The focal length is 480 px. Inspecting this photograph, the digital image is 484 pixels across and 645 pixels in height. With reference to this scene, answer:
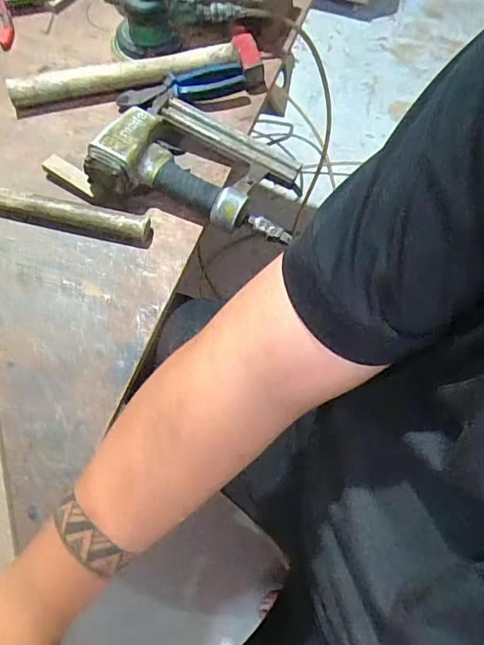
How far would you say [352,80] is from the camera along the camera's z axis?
139.6 cm

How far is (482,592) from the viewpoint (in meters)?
0.235

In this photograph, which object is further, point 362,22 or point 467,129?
point 362,22

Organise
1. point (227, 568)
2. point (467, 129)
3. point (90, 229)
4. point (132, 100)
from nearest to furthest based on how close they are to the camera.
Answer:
point (467, 129), point (90, 229), point (132, 100), point (227, 568)

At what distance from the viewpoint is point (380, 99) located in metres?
1.412

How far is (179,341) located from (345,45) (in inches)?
54.39

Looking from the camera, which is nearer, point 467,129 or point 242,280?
point 467,129

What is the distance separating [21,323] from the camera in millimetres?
511

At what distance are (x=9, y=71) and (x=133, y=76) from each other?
0.177 metres

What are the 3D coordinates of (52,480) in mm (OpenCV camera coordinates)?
(-180, 150, 451)

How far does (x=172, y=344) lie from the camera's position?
0.520 metres

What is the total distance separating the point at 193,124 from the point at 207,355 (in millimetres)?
419

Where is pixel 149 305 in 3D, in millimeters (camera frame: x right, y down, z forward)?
(-104, -19, 534)

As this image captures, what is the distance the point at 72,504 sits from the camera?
328 millimetres

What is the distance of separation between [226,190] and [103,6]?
412 mm

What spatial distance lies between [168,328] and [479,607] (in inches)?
14.99

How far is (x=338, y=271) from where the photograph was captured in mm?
246

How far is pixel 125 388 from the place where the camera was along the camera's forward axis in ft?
1.632

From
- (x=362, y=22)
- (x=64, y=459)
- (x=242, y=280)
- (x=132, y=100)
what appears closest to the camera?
(x=64, y=459)

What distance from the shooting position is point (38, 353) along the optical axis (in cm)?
50.2

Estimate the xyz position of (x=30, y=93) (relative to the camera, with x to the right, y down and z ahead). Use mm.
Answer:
(-276, -299, 612)

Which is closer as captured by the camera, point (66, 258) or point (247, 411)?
point (247, 411)

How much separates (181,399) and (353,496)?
13.1cm
